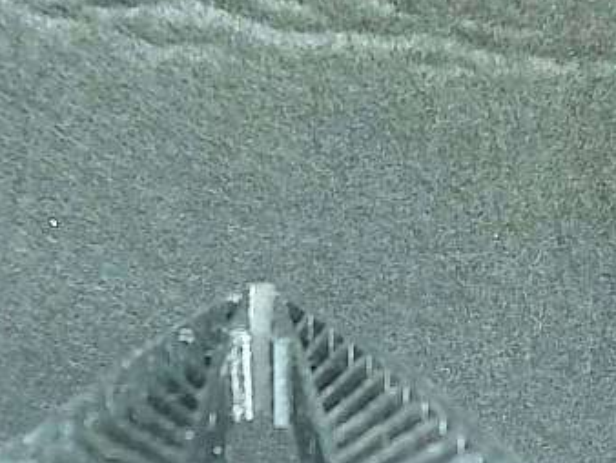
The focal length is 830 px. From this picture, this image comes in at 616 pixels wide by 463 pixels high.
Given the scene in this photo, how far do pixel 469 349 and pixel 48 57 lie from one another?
120 millimetres

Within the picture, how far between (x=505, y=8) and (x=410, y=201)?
0.161 ft

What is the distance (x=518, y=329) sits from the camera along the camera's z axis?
0.672 feet

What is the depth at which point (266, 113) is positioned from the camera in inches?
7.38

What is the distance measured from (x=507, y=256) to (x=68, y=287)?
103 millimetres

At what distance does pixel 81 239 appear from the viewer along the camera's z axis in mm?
190

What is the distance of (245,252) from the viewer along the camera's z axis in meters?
0.19

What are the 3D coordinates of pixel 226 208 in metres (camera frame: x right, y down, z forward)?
(-0.019, -0.005, 0.191)

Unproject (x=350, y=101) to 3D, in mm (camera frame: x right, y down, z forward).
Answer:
(10, -30, 188)

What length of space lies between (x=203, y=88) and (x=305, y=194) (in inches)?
1.33

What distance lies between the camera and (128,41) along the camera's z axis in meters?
0.18

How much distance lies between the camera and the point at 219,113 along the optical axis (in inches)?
7.32

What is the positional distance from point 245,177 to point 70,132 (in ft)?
0.13

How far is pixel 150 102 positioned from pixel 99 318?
0.165ft

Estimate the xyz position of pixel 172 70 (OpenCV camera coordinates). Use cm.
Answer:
(-3.0, -3.6, 18.2)

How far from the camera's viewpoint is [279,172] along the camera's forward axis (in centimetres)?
19.1

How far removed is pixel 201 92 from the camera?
0.604 ft

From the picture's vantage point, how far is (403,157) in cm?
19.2
